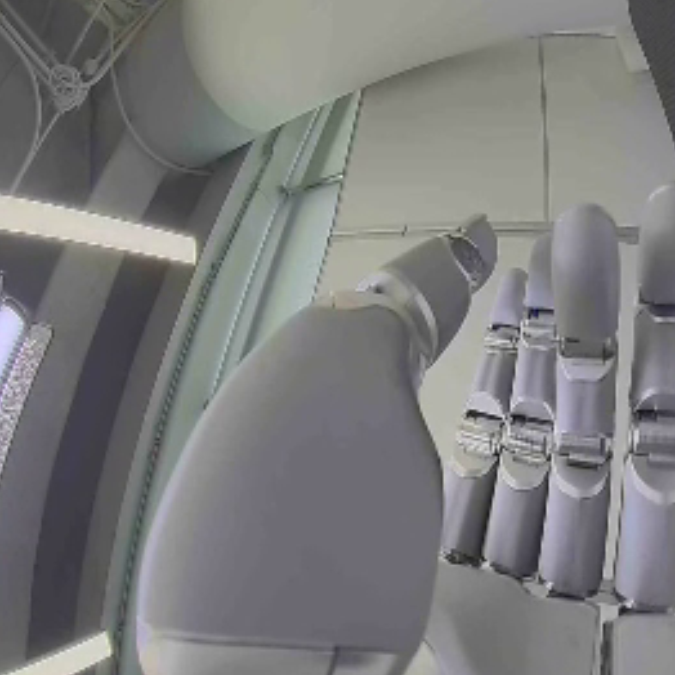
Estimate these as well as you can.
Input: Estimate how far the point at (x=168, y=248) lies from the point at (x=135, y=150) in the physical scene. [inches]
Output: 25in.
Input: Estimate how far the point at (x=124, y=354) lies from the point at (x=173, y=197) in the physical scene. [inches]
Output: 27in.
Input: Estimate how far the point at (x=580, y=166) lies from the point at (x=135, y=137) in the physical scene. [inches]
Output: 78in.
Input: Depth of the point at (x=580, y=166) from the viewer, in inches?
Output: 35in.
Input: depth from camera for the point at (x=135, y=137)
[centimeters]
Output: 160cm.
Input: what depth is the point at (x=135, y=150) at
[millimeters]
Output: 1611mm.
